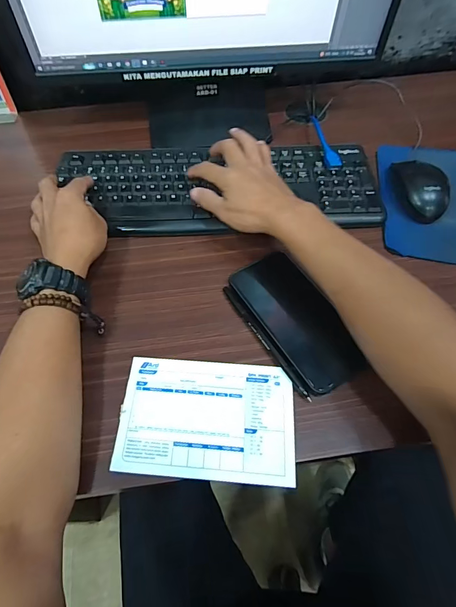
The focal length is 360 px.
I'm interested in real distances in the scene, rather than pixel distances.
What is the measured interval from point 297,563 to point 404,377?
0.831m

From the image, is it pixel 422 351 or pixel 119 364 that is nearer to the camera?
pixel 422 351

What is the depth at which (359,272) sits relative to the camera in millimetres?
316

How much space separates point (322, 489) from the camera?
95.7 cm

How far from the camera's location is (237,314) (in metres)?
0.396

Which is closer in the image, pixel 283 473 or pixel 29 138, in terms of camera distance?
pixel 283 473

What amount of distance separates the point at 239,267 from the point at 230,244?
0.034m

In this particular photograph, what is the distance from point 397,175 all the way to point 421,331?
0.956 ft

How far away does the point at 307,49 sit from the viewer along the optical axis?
501mm

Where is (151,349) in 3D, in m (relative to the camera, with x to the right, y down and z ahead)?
(-0.082, 0.049, 0.378)

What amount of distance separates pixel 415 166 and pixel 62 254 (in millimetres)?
448

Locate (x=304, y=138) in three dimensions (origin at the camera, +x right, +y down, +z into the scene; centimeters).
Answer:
(12.0, -26.4, 56.9)

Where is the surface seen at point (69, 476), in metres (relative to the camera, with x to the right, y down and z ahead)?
(-0.131, 0.142, 0.293)

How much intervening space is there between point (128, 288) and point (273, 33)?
0.401 meters

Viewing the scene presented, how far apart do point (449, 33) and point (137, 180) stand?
2.049 feet

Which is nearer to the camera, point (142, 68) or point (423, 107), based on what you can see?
point (142, 68)

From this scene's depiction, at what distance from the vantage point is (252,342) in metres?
0.381

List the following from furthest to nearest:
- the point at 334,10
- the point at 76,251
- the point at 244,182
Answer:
the point at 334,10 → the point at 244,182 → the point at 76,251

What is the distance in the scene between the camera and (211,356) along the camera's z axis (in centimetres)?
37.4

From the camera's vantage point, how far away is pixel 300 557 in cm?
90.8

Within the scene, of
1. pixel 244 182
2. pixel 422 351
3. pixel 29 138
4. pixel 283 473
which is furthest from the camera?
pixel 29 138

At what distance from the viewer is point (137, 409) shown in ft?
1.125

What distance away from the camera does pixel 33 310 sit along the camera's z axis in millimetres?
312
